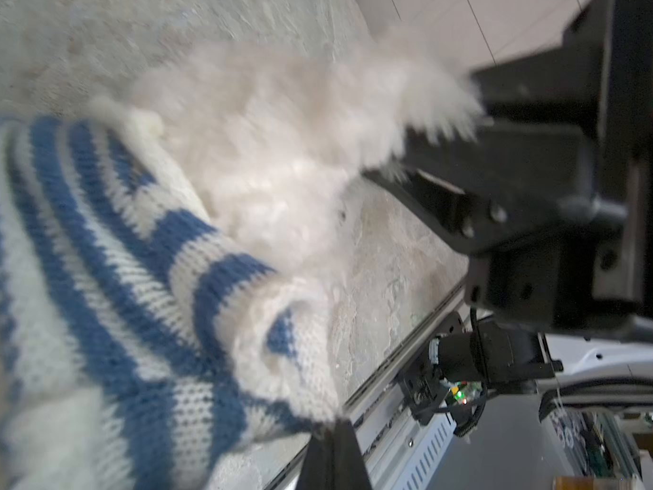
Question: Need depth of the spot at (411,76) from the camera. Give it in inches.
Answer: 3.2 inches

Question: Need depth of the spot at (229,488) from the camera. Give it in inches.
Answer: 9.6 inches

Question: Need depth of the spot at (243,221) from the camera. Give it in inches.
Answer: 3.7 inches

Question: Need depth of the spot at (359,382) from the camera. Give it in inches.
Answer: 14.4 inches

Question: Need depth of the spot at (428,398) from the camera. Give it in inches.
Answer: 16.0 inches

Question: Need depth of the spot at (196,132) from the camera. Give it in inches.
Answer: 3.7 inches

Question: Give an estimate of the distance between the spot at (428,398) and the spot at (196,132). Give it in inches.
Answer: 16.5 inches

